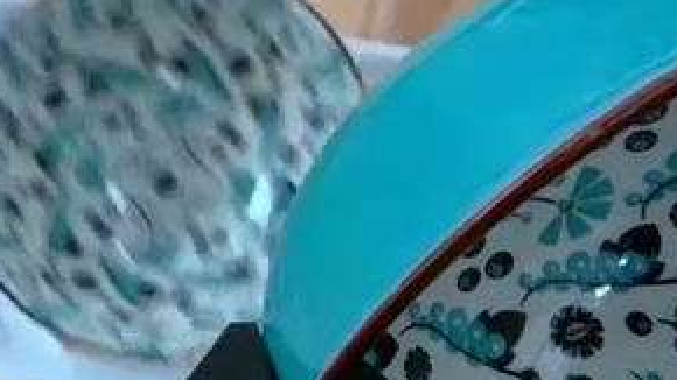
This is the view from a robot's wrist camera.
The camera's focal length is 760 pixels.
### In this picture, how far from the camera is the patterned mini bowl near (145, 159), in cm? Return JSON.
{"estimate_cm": 25.2}

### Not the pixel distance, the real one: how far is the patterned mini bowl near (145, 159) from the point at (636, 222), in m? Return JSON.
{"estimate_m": 0.157}

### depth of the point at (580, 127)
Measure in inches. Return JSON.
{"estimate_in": 2.9}

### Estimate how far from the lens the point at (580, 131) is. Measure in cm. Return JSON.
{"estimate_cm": 7.3}

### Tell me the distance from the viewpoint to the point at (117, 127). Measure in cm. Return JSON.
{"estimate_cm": 25.0}

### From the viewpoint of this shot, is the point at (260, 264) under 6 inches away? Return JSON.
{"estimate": false}

